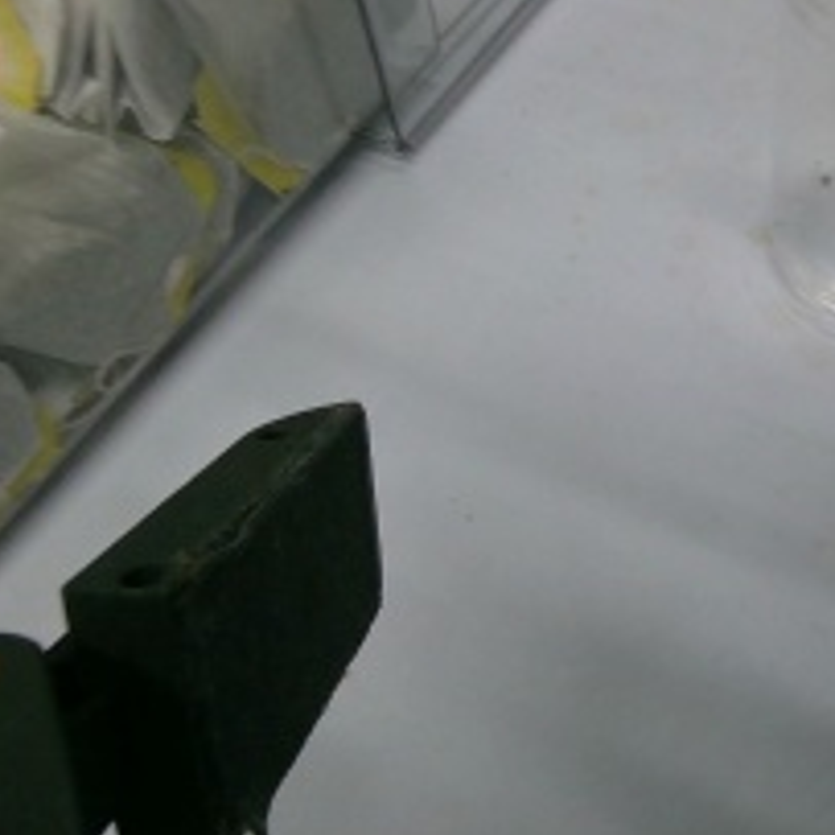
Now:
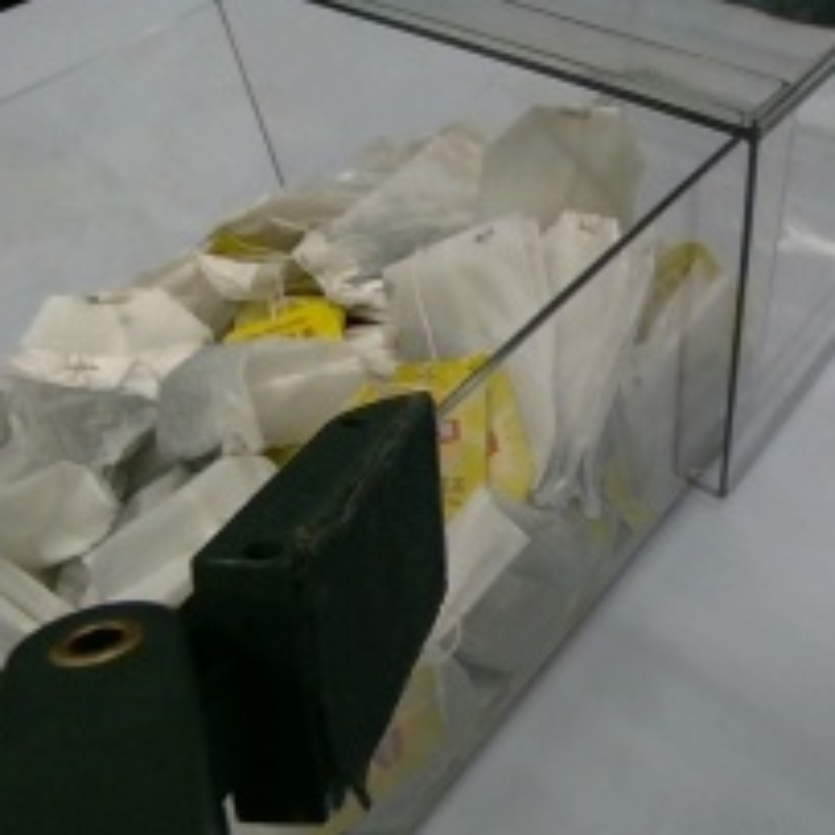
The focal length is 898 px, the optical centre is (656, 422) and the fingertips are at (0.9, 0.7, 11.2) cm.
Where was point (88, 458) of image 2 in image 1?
out of view
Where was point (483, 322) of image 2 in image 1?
out of view
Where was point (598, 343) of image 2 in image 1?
out of view
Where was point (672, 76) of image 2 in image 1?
out of view
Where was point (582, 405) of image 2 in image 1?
out of view
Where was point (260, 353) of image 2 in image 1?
out of view
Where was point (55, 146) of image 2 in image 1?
out of view
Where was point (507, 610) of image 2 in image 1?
[43, 266]
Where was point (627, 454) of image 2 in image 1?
[222, 71]
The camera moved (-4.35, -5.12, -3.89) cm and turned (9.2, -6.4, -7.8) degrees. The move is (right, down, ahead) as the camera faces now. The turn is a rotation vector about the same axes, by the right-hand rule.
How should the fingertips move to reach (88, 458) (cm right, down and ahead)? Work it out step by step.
In image 1: out of view, so can't triangulate
Estimated depth ≈ 17.7 cm
Right of the camera = (x − centre x) × depth ÷ focal length = (88 − 656) × 17.7 ÷ 898 = -11.2 cm
Down from the camera = (y − centre y) × depth ÷ focal length = (458 − 422) × 17.7 ÷ 898 = 0.7 cm
Offset = (right, down, depth) − fingertips = (-11.2, 0.7, 17.7) − (0.9, 0.7, 11.2) = (-12.1, 0.0, 6.5) cm
Between the fingers? no
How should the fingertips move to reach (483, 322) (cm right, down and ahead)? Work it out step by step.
In image 1: out of view, so can't triangulate
Estimated depth ≈ 19.6 cm
Right of the camera = (x − centre x) × depth ÷ focal length = (483 − 656) × 19.6 ÷ 898 = -3.8 cm
Down from the camera = (y − centre y) × depth ÷ focal length = (322 − 422) × 19.6 ÷ 898 = -2.2 cm
Offset = (right, down, depth) − fingertips = (-3.8, -2.2, 19.6) − (0.9, 0.7, 11.2) = (-4.7, -2.9, 8.4) cm
Between the fingers? no
